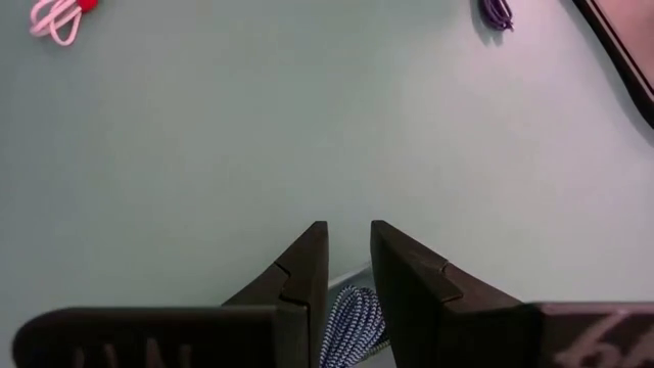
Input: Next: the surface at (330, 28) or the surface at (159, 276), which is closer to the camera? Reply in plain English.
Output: Between the surface at (330, 28) and the surface at (159, 276), the one that comes first in depth is the surface at (159, 276).
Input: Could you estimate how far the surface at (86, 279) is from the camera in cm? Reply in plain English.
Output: The distance between the lens and the surface at (86, 279) is 22.6cm.
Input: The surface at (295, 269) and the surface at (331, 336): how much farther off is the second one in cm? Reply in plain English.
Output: Relative to the surface at (295, 269), the surface at (331, 336) is further back by 15.1cm.
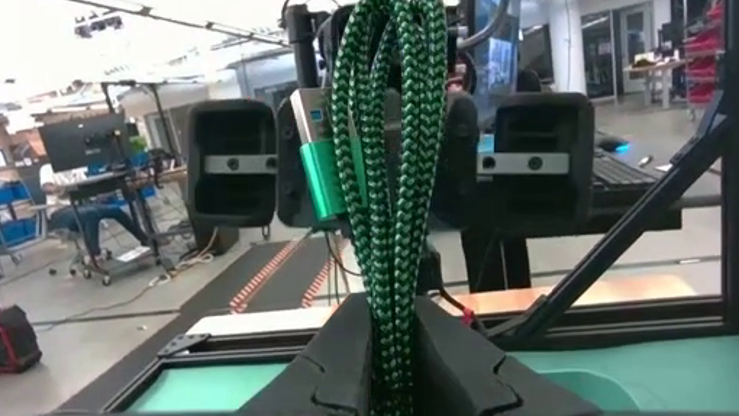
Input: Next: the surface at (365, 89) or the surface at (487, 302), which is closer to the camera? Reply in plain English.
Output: Between the surface at (365, 89) and the surface at (487, 302), the one that comes first in depth is the surface at (365, 89).
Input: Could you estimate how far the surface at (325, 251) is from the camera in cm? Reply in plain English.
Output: The distance between the lens and the surface at (325, 251) is 386.9cm.
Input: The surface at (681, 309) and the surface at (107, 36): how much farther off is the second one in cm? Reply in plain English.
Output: Relative to the surface at (681, 309), the surface at (107, 36) is further back by 436.8cm.
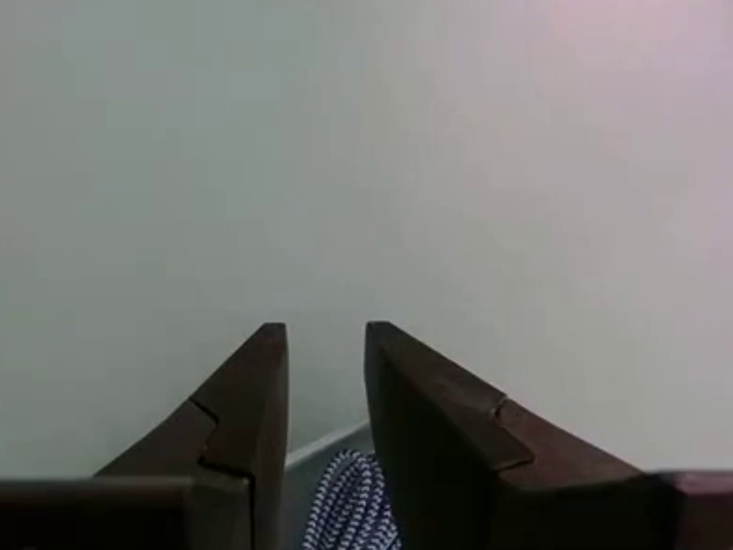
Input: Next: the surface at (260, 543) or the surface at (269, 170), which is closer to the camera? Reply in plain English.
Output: Between the surface at (260, 543) and the surface at (269, 170), the one that comes first in depth is the surface at (260, 543).
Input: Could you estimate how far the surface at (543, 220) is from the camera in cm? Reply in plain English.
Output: The distance between the lens and the surface at (543, 220) is 32.9cm.
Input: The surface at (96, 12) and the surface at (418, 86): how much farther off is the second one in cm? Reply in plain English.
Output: Relative to the surface at (96, 12), the surface at (418, 86) is further back by 4.4cm.
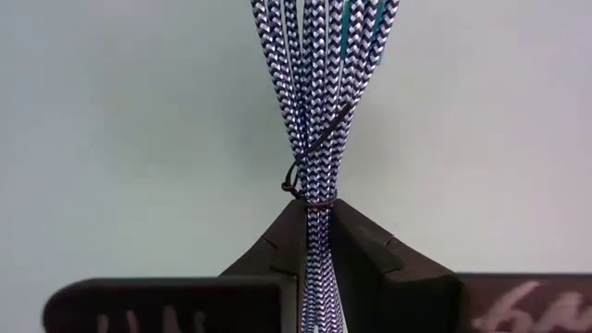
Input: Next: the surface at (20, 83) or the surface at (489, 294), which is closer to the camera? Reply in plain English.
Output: Between the surface at (20, 83) and the surface at (489, 294), the one that comes first in depth is the surface at (489, 294).
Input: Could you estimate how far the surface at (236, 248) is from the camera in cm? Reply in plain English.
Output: The distance between the lens and the surface at (236, 248) is 15.9cm.
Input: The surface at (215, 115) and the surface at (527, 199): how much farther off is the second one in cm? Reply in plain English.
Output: Relative to the surface at (215, 115), the surface at (527, 199) is further back by 2.6cm.
